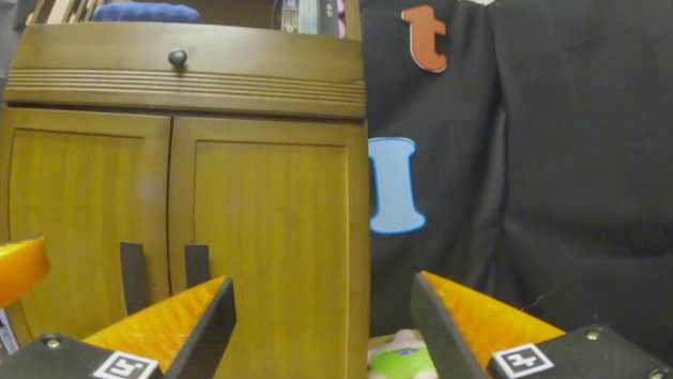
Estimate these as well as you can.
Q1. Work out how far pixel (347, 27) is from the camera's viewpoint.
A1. approximately 50.2 cm

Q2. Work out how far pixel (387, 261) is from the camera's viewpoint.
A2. approximately 107.8 cm

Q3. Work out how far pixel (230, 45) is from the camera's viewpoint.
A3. approximately 40.7 cm

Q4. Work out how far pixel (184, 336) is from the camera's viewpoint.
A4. approximately 10.7 cm

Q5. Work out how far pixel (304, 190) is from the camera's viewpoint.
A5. approximately 45.6 cm

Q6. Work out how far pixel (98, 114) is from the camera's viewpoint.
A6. approximately 35.3 cm

